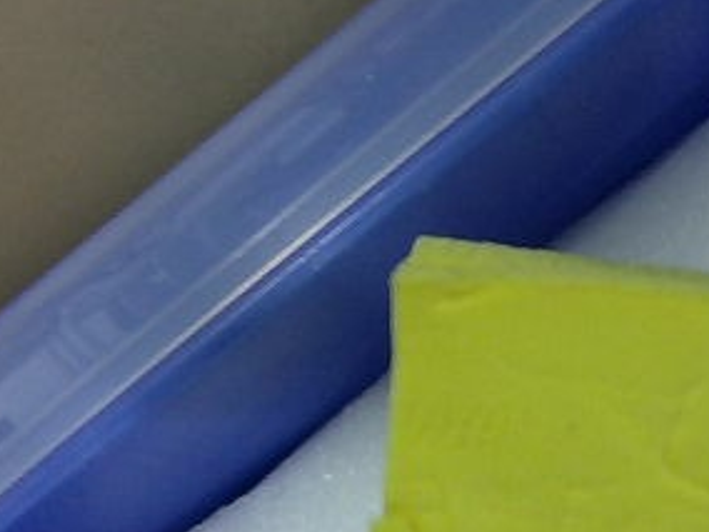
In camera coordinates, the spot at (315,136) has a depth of 188 millimetres.
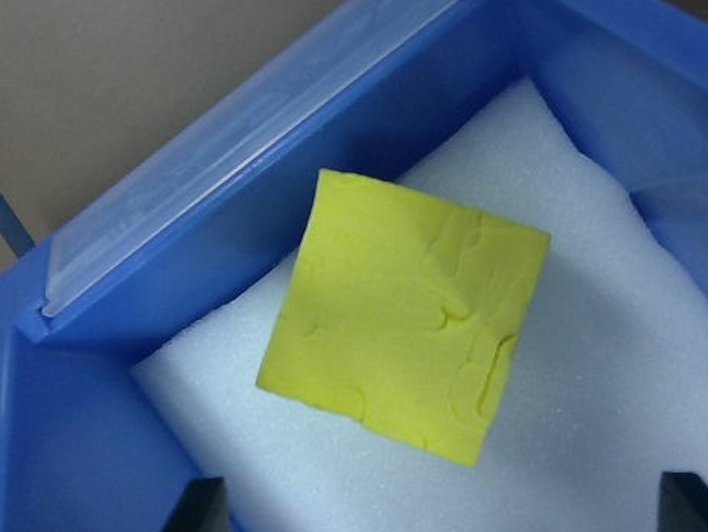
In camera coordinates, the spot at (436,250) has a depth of 173 millimetres.
